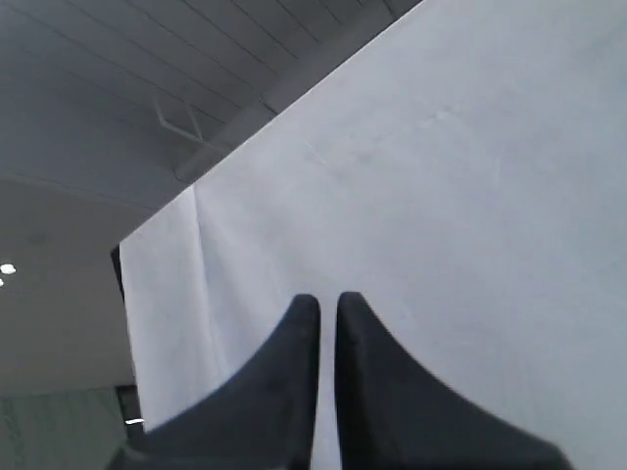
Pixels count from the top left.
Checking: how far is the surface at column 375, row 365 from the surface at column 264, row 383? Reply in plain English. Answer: The estimated distance from the surface at column 264, row 383 to the surface at column 375, row 365 is 0.8 inches.
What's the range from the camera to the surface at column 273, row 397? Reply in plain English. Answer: The z-distance from the camera to the surface at column 273, row 397 is 2.7 inches.
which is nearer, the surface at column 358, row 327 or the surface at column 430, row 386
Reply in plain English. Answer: From the camera's viewpoint, the closer of the surface at column 358, row 327 and the surface at column 430, row 386 is the surface at column 430, row 386.
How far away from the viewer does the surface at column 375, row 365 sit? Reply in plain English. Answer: The depth of the surface at column 375, row 365 is 3.2 inches.
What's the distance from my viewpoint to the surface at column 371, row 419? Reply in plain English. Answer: In camera coordinates, the surface at column 371, row 419 has a depth of 2.5 inches.
